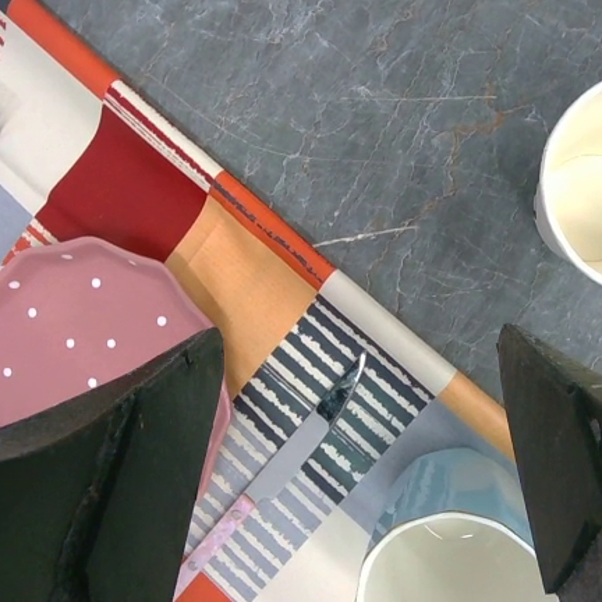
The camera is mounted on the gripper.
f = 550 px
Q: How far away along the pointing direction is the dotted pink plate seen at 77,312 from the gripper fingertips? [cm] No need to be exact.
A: Approximately 12 centimeters.
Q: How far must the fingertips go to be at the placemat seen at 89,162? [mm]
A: Approximately 290 millimeters.
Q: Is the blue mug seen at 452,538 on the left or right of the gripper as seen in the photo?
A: Right.
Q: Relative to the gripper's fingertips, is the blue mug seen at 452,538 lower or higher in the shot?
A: Lower.
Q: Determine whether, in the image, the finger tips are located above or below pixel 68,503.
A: Above.
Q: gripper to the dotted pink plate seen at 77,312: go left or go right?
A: Left.
